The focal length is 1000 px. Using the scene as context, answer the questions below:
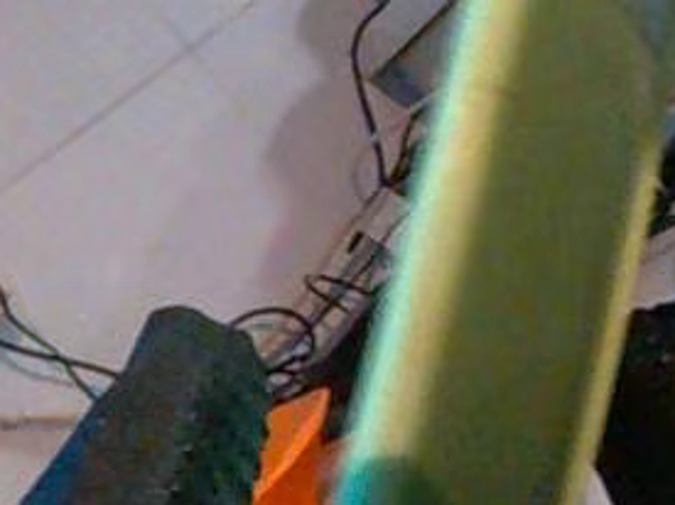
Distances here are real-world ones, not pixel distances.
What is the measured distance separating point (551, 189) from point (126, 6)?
94.8cm

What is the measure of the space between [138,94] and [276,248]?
200mm

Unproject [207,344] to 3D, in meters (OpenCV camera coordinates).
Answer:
(-0.012, 0.009, 0.093)

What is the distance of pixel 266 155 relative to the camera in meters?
0.968

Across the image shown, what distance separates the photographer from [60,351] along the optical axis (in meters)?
0.934

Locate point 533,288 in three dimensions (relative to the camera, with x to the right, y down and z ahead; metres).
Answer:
(0.014, 0.002, 0.070)

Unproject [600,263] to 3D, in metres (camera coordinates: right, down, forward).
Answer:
(0.020, 0.001, 0.076)

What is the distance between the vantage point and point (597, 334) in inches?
3.02

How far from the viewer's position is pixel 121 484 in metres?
0.071

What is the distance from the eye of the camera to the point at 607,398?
0.089m

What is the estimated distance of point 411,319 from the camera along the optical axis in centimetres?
6.4

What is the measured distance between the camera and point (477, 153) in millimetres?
65

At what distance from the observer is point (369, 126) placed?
3.220 ft

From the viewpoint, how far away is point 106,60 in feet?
3.137
